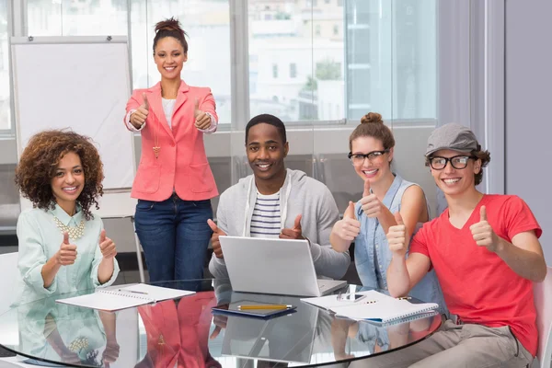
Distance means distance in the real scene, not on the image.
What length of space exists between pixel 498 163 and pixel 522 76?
51cm

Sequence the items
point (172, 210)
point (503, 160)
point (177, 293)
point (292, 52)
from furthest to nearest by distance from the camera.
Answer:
point (292, 52) → point (503, 160) → point (172, 210) → point (177, 293)

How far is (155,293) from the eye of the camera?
2229 mm

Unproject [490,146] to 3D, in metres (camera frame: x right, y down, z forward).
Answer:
(1.26, -0.22, 4.16)

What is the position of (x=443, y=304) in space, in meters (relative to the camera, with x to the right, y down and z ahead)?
(0.57, 0.41, 2.43)

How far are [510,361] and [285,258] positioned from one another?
706 mm

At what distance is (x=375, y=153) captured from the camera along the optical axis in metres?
2.61

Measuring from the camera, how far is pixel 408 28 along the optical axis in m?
4.63

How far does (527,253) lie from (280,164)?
104cm

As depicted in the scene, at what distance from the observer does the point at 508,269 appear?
2.16 m

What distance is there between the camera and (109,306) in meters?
2.06

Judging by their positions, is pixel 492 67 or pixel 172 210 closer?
pixel 172 210

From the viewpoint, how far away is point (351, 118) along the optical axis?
5.09m

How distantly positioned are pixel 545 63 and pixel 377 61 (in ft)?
4.48

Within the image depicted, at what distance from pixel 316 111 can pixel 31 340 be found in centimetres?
376

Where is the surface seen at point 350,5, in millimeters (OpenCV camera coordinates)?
(514, -1242, 4926)

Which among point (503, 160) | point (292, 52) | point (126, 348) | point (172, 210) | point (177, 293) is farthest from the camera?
point (292, 52)

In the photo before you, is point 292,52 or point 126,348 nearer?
point 126,348

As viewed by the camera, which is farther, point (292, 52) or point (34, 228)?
point (292, 52)

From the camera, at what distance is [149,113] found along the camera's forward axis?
3305mm

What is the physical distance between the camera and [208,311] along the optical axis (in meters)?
2.02

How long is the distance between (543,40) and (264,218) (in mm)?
1862

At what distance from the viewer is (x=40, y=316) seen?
6.54ft
